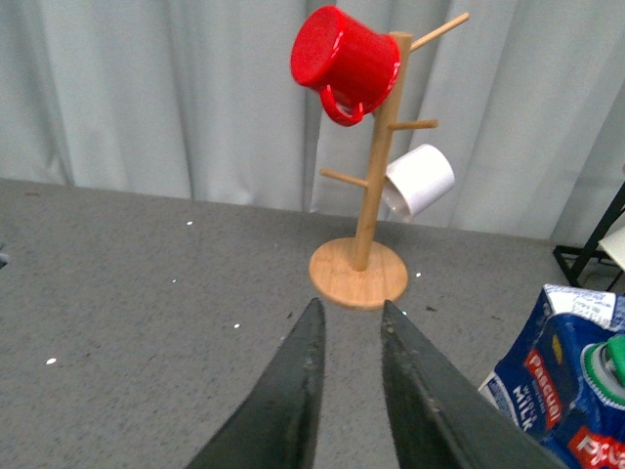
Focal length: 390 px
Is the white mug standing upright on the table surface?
No, it is not.
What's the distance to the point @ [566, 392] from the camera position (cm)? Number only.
20.2
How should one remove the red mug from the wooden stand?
Grip it securely and slide it off along its peg.
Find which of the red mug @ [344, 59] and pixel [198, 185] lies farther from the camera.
pixel [198, 185]
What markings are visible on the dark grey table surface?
The surface is scattered with small, light-coloured specks.
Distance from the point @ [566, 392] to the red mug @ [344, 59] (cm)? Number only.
26.9
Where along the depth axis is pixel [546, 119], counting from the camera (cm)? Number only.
51.7
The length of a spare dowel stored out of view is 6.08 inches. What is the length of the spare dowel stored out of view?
6.08 inches
